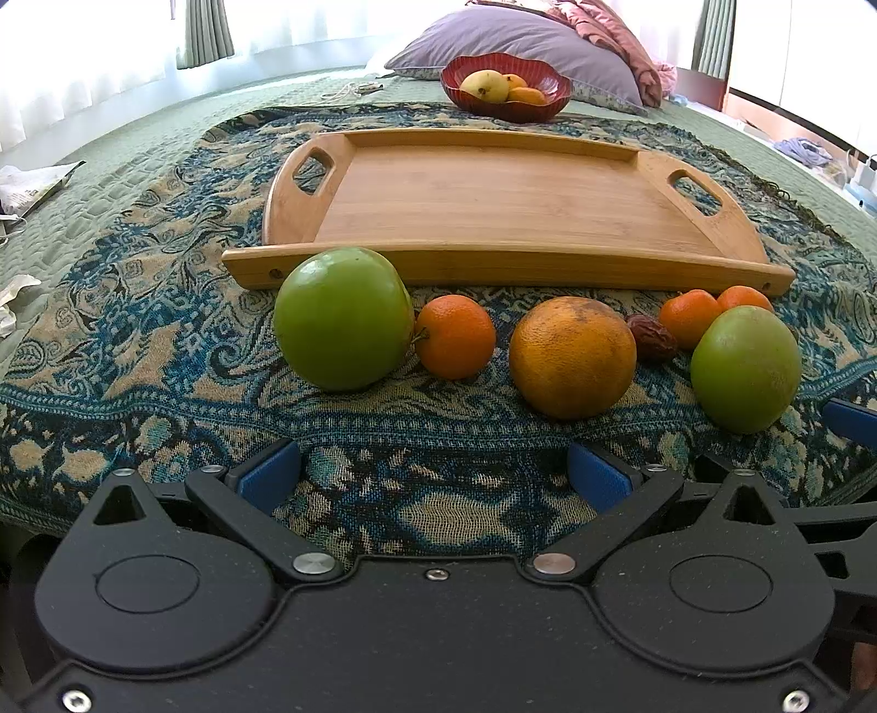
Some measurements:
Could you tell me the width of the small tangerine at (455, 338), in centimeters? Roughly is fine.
Just about 3 centimeters.
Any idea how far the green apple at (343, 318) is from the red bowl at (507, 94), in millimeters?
My estimate is 560 millimeters.
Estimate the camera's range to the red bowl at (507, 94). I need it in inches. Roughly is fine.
Roughly 21 inches from the viewpoint.
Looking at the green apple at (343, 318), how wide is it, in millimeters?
About 52 millimeters, judging by the image.
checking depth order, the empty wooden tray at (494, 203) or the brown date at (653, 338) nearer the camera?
The brown date, I think.
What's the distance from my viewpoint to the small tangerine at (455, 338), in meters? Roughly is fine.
I'd estimate 0.16 meters.
